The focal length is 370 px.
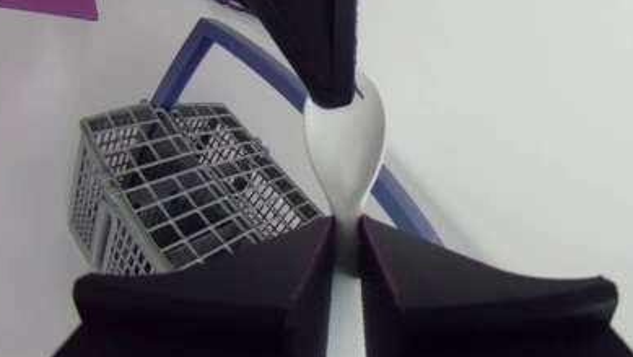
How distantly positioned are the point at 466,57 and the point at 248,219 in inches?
24.38

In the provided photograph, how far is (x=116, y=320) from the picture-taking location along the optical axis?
4.3 cm

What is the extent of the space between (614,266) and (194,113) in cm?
73.5

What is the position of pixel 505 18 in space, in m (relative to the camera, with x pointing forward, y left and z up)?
(0.617, -0.374, 0.311)

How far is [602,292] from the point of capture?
0.118 feet

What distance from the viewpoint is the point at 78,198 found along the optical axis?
246 mm

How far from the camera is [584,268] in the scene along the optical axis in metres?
0.562

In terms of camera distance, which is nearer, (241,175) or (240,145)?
(241,175)

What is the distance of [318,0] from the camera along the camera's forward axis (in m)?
0.093

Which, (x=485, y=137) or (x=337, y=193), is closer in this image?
(x=337, y=193)

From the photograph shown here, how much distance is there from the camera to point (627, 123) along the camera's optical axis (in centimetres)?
48.9

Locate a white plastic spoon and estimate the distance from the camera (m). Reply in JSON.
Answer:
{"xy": [344, 145], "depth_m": 0.108}

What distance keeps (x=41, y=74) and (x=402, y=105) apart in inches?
27.25

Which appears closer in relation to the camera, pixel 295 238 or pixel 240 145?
pixel 295 238

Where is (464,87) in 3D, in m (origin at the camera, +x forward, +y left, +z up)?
(0.693, -0.300, 0.181)

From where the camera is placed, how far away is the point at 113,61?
462 mm

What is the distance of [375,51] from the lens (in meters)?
0.819

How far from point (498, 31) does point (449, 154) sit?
0.273 m
